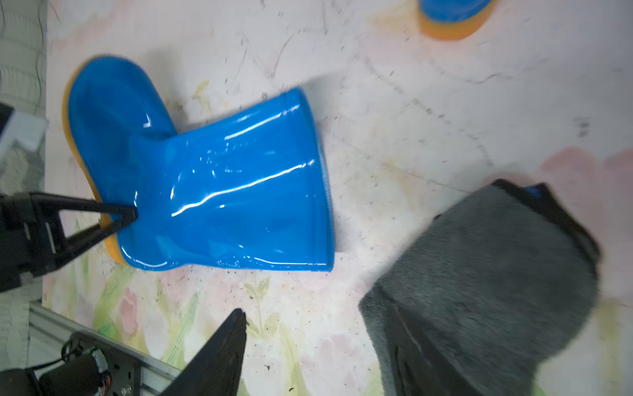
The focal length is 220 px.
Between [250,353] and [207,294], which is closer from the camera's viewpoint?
[250,353]

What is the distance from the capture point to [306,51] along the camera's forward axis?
239 millimetres

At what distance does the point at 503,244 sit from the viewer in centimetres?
14.8

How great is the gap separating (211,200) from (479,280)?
25.7 cm

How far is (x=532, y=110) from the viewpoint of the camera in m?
0.17

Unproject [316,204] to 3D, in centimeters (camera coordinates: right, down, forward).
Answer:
(0.4, 0.9, 22.2)

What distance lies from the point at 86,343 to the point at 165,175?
0.35 meters

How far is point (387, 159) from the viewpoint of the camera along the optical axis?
0.21 m

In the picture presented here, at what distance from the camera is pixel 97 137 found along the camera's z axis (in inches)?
9.54

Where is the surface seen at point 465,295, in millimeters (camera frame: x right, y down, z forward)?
(104, 64, 151)

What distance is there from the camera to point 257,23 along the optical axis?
0.867 ft

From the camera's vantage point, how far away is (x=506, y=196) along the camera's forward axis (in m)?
0.15

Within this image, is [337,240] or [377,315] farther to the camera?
[337,240]

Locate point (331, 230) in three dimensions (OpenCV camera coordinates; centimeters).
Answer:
(1.8, 3.2, 21.8)

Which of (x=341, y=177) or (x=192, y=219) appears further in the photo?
(x=192, y=219)

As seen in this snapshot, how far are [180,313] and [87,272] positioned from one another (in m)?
0.24

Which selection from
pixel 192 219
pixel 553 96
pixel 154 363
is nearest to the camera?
pixel 553 96

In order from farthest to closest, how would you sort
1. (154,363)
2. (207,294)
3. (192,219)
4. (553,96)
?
(154,363)
(207,294)
(192,219)
(553,96)

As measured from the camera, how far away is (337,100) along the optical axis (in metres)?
0.23

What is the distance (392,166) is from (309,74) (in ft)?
0.42

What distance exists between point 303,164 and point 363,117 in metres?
0.07

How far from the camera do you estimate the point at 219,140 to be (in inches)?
9.22

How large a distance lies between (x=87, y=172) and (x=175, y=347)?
9.42 inches
